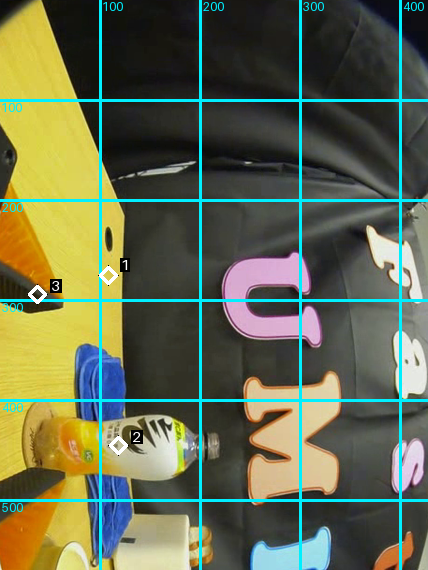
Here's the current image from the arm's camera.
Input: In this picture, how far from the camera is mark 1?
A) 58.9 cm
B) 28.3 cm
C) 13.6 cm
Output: A
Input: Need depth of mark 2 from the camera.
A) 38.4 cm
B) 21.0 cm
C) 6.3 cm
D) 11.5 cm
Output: B
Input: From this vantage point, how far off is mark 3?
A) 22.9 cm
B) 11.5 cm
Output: B
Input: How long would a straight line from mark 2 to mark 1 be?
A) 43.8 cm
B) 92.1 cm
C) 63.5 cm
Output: A
